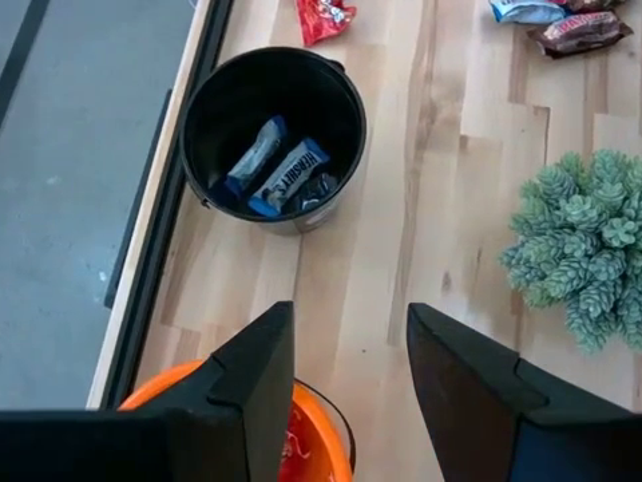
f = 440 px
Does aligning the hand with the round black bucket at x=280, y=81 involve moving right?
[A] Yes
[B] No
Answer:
B
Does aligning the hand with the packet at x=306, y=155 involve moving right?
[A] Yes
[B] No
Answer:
B
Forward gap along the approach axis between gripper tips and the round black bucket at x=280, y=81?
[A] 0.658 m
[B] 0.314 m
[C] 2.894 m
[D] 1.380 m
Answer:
B
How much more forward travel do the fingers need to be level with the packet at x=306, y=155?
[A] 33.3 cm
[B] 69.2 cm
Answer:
A
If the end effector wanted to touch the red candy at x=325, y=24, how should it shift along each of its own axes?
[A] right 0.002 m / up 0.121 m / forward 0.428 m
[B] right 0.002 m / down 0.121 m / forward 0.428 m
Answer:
A
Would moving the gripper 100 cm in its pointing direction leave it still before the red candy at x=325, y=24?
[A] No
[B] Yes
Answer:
A
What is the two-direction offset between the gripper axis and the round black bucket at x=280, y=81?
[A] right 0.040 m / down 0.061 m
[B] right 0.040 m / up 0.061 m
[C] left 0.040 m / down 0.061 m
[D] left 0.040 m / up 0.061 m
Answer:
D
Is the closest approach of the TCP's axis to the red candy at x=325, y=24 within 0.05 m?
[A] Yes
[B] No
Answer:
B
